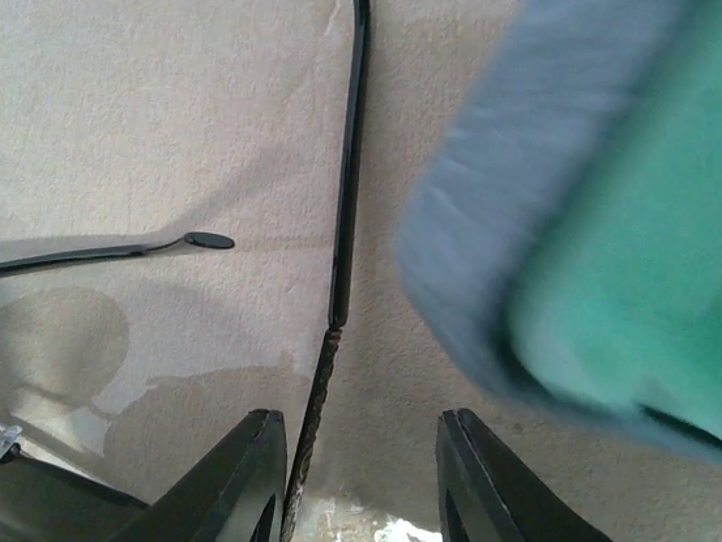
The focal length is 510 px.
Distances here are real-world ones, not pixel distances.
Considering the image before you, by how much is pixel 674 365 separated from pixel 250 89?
95 millimetres

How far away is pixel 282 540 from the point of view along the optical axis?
10.5 cm

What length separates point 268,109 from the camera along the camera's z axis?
108 mm

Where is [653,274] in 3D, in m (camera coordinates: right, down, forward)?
(0.045, 0.001, 0.079)

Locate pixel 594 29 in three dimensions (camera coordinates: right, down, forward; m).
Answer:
(0.040, -0.041, 0.085)

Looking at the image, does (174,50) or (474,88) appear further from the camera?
(174,50)

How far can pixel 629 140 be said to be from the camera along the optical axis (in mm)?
81

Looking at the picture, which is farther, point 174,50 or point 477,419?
point 174,50

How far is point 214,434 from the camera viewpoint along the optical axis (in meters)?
0.117

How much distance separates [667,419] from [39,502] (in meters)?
0.120

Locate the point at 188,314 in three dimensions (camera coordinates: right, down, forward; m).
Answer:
(-0.040, 0.010, 0.118)

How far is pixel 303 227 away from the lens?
0.350 ft

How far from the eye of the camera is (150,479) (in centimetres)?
12.5

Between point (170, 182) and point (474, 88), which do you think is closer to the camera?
point (474, 88)

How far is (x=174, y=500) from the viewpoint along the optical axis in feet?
0.197

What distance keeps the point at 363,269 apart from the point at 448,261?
17mm

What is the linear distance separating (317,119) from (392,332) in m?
0.046

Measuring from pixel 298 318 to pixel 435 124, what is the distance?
4.8 centimetres

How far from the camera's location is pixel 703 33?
0.078 meters

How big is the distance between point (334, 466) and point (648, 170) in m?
0.081

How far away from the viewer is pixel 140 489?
0.126 metres
